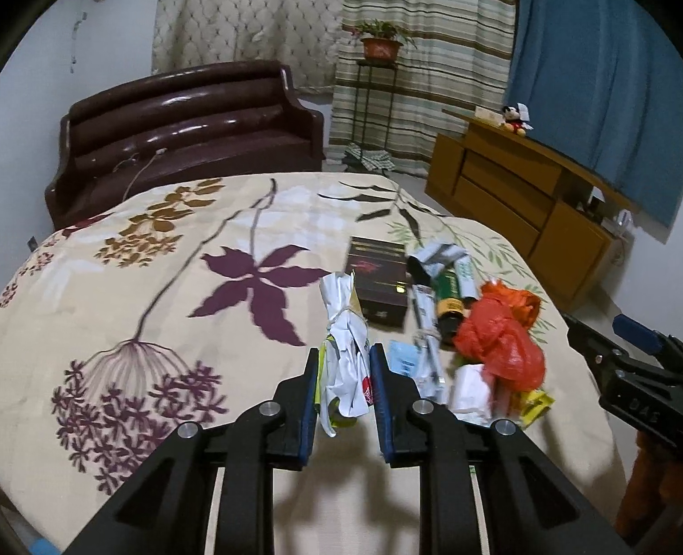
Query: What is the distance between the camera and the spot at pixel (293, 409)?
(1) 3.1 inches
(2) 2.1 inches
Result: 1
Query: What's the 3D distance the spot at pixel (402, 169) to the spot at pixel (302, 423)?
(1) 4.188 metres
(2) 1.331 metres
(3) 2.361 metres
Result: 3
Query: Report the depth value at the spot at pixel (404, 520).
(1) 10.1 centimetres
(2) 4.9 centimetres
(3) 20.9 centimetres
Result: 1
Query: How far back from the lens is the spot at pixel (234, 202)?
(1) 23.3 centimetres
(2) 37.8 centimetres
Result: 2
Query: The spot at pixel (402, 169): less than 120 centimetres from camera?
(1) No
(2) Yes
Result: 1
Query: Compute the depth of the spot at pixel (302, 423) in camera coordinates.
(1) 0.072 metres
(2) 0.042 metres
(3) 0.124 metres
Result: 1
